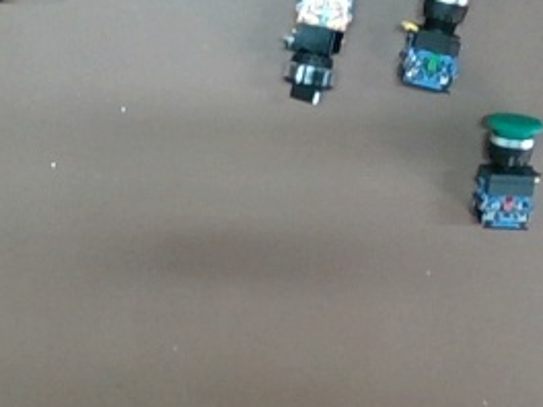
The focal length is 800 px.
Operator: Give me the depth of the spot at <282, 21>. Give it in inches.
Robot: 21.5 inches
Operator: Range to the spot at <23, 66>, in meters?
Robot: 0.549 meters
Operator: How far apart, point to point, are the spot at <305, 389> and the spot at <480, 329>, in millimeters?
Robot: 140 millimeters
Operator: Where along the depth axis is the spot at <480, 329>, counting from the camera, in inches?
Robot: 24.2 inches
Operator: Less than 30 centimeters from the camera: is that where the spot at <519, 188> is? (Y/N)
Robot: N
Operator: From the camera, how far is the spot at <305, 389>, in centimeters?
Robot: 62.7 centimeters
